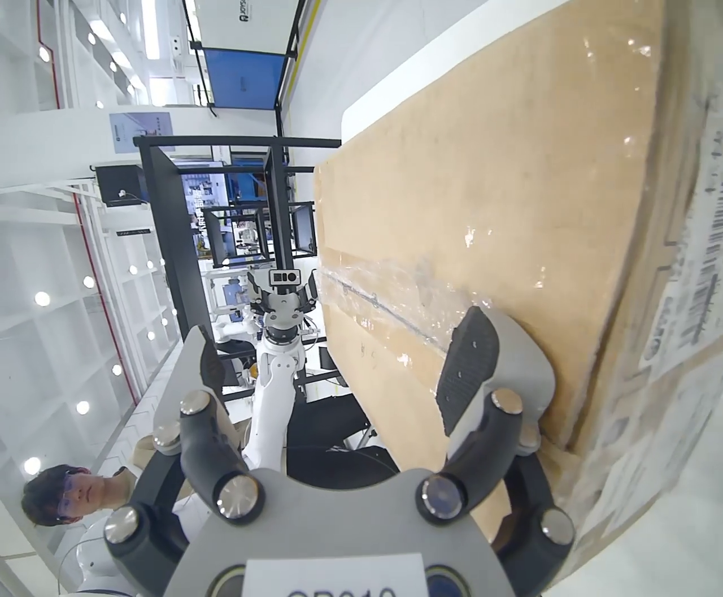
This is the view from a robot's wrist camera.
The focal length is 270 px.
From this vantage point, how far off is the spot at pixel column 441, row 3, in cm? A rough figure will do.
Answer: Around 108 centimetres
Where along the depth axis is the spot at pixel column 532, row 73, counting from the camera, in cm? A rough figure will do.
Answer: Around 8 centimetres
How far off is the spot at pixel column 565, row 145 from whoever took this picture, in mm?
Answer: Around 71 millimetres
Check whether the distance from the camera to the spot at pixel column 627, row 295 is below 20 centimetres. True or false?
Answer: True
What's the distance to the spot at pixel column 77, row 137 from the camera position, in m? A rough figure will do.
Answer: Around 2.70 metres
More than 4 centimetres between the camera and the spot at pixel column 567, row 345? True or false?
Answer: True
